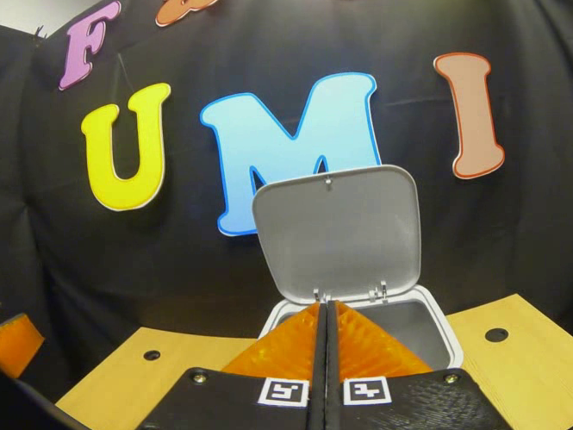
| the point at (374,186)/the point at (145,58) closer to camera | the point at (374,186) |
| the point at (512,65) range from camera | 37 cm |
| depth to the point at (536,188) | 43 cm |
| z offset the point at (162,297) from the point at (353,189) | 37 cm |
